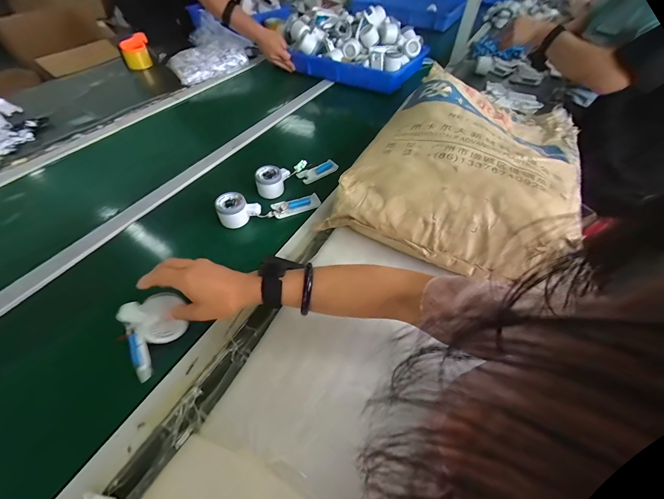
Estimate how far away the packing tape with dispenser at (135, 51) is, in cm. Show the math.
Edges: (132, 34), (147, 69)
Actual size ~ 14.2 cm
Size in pixels = sqrt((147 - 132)**2 + (69 - 34)**2) = 38 px
Focal length ~ 290 px
Distance from the camera = focal length * actual size / size in pixels = 290 * 14.2 / 38 = 108.4 cm
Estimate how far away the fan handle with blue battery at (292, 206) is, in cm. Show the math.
Edges: (270, 213), (320, 200)
Actual size ~ 11.3 cm
Size in pixels = sqrt((320 - 270)**2 + (213 - 200)**2) = 52 px
Distance from the camera = focal length * actual size / size in pixels = 290 * 11.3 / 52 = 63.0 cm
